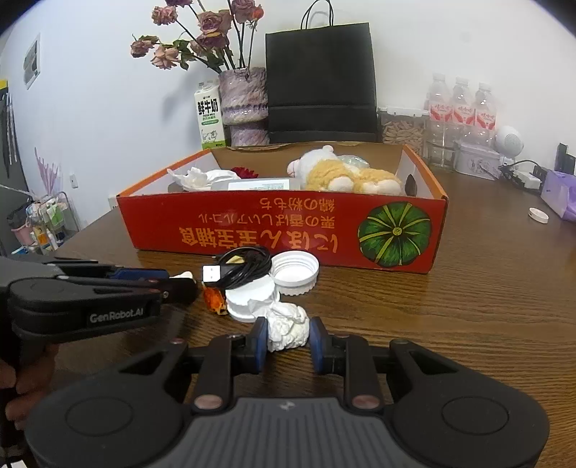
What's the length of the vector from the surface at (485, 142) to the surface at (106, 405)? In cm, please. 74.4 cm
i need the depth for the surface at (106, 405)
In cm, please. 4.5 cm
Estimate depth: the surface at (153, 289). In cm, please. 13.8 cm
